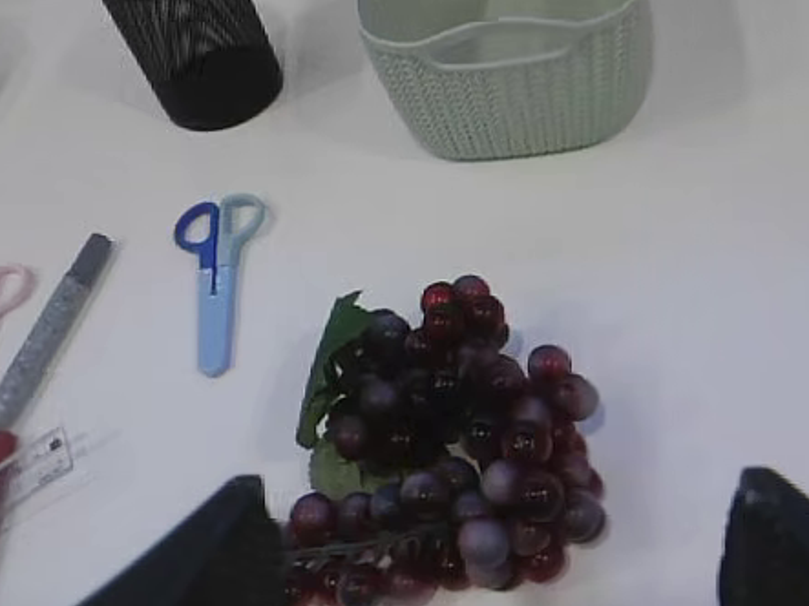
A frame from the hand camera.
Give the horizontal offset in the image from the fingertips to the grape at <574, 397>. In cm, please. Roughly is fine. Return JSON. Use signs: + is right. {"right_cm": 4}
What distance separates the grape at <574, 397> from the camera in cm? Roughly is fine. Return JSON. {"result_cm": 35}
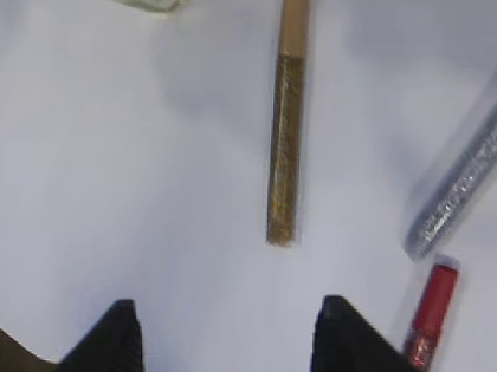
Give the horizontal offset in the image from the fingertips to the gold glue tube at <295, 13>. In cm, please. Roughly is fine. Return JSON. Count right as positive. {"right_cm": 4}
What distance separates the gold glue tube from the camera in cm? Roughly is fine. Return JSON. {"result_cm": 29}
